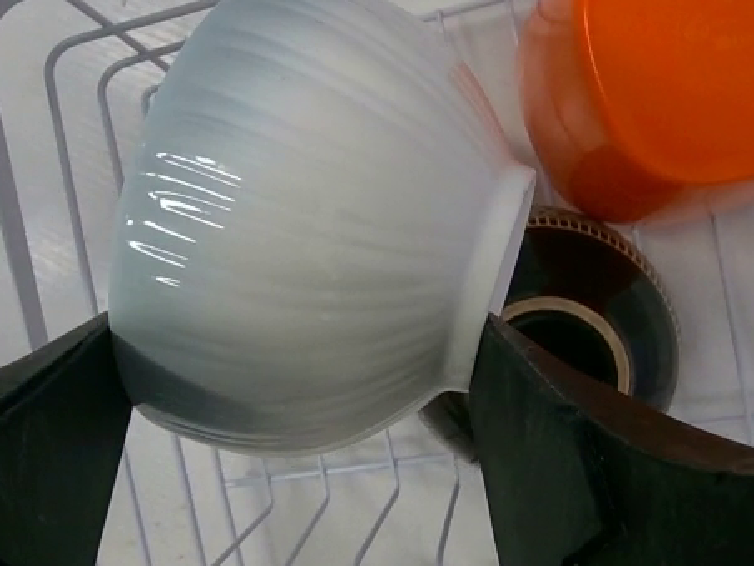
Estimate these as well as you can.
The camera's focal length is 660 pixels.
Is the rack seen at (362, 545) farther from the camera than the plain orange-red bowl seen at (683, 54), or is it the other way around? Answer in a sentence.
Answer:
Between the rack seen at (362, 545) and the plain orange-red bowl seen at (683, 54), the one lying at greater depth is the rack.
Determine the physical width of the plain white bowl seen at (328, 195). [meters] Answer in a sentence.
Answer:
Side to side, the width of the plain white bowl seen at (328, 195) is about 0.075 meters.
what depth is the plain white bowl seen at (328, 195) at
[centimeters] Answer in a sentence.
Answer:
The plain white bowl seen at (328, 195) has a depth from the camera of 11.4 centimeters.
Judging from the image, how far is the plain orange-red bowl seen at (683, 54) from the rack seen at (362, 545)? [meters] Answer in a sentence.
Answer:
The straight-line distance between the plain orange-red bowl seen at (683, 54) and the rack seen at (362, 545) is 0.261 meters.
